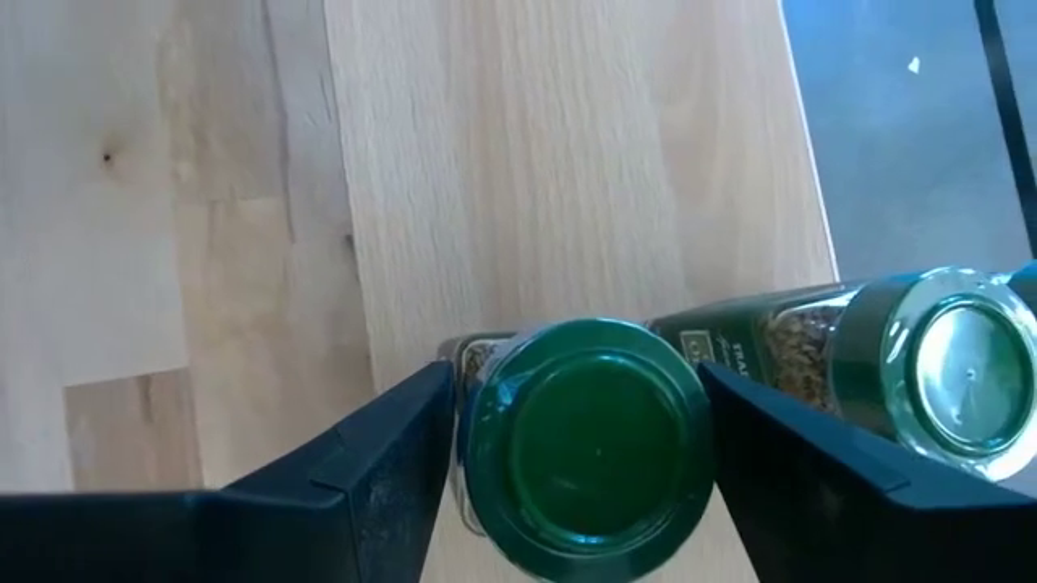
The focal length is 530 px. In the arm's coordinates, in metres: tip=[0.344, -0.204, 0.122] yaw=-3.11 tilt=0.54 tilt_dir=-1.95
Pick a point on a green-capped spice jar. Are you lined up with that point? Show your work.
Green-capped spice jar: at (587, 441)
Going straight down, the gripper lands at: (579, 382)
Error right in the picture ≈ -0.005 m
Error up in the picture ≈ -0.009 m
Picture right, in the arm's axes = (cos(yaw), sin(yaw)) = (cos(-3.11), sin(-3.11)) = (-1.000, -0.032)
Picture up, in the arm's axes = (-sin(yaw), cos(yaw)) = (0.032, -1.000)
Move = error right · picture right + error up · picture up = -0.005 · (-1.000, -0.032) + (-0.009) · (0.032, -1.000) = (0.005, 0.009) m
Target = tip + move = (0.344, -0.204) + (0.005, 0.009) = (0.349, -0.195) m
Distance to move = √(0.005² + 0.009²) = 0.010 m
Lined up (within 0.02 m)? 0.010 < 0.02, so yes
